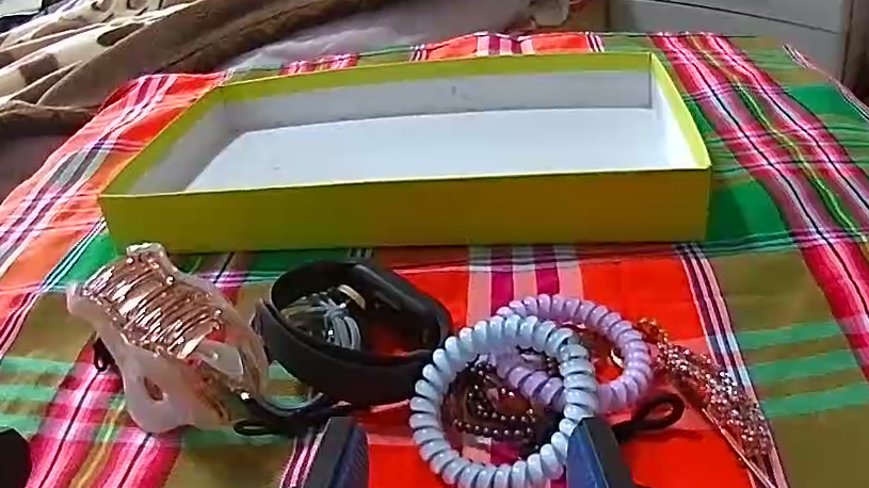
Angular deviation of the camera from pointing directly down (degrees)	56
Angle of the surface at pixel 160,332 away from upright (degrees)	79
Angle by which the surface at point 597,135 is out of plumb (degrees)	89
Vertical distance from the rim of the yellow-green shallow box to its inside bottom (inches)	1
